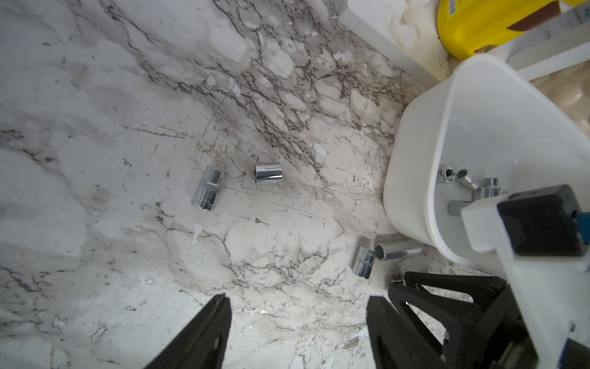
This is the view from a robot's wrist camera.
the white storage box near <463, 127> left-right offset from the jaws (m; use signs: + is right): 0.198
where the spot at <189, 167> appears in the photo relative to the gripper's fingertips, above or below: above
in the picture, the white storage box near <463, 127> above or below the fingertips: above
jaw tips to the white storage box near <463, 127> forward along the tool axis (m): 0.188
